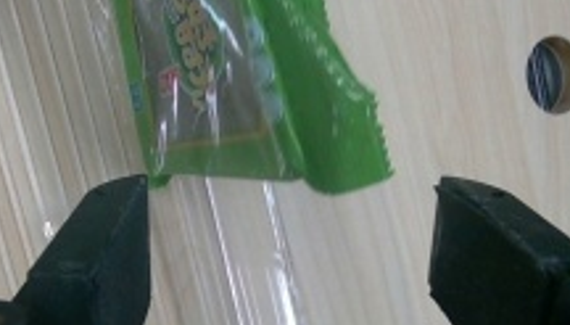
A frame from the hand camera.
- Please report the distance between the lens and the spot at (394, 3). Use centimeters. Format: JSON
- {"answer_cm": 32.9}
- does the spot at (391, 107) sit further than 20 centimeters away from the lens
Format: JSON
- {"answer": true}
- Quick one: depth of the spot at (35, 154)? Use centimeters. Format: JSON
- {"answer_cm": 25.2}
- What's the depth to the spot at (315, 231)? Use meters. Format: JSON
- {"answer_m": 0.309}
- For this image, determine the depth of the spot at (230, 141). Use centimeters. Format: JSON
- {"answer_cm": 18.3}
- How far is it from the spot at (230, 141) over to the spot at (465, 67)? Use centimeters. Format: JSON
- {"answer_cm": 21.2}
